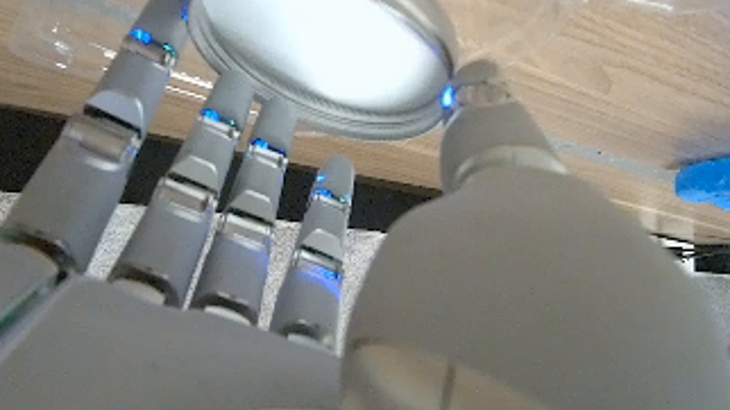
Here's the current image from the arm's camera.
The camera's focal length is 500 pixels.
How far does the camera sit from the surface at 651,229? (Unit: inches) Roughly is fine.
30 in
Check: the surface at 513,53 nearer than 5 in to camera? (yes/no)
no
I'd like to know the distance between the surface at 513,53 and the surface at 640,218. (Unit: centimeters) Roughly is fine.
53 cm
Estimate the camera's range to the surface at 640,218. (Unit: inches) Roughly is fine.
27 in
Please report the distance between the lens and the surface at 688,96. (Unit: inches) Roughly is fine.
12 in
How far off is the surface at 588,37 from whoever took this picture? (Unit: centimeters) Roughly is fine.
24 cm
